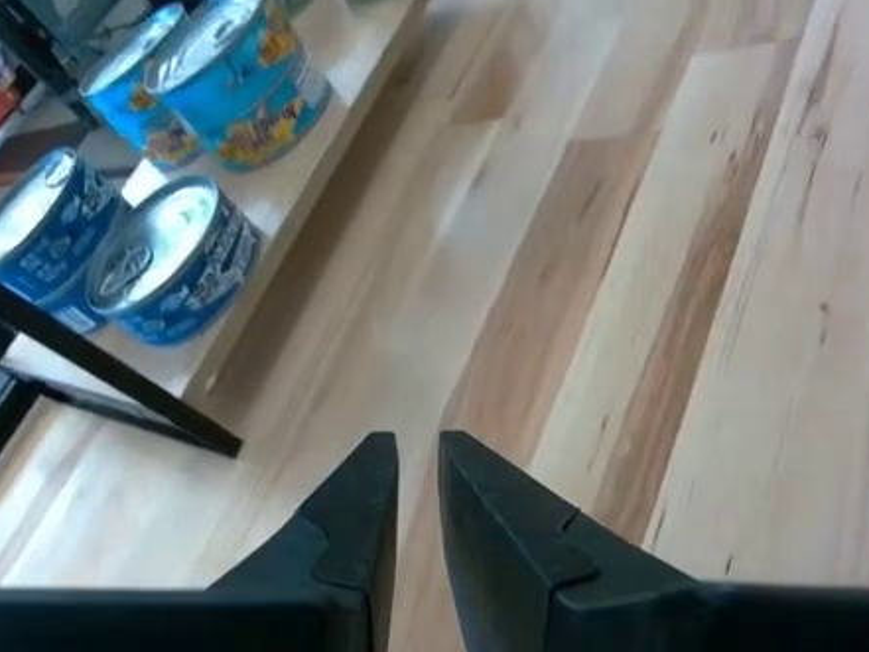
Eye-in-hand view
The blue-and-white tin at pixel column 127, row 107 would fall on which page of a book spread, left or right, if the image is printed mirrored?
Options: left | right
right
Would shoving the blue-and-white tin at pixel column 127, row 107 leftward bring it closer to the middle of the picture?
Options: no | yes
no
